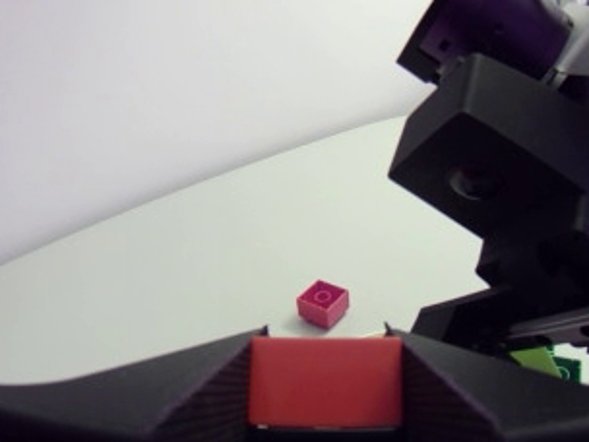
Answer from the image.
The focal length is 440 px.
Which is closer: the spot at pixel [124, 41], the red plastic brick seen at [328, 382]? the red plastic brick seen at [328, 382]
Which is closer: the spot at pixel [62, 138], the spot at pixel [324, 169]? the spot at pixel [62, 138]
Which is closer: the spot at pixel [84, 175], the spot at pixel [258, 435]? the spot at pixel [258, 435]
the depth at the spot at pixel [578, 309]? 10 centimetres
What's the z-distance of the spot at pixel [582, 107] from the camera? 11 centimetres
